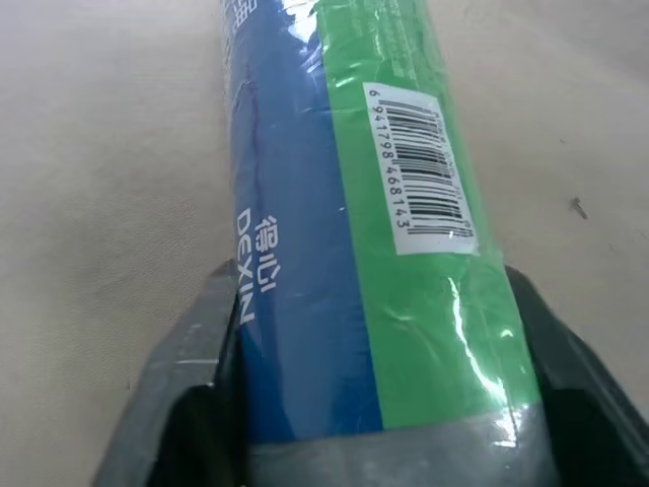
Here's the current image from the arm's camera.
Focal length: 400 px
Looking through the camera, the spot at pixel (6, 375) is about 3 inches away.
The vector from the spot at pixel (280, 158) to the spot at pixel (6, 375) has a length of 3 inches.
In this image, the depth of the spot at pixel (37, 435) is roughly 3 inches.
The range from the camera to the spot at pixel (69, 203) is 4 inches.
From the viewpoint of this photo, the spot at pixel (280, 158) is 3 inches away.
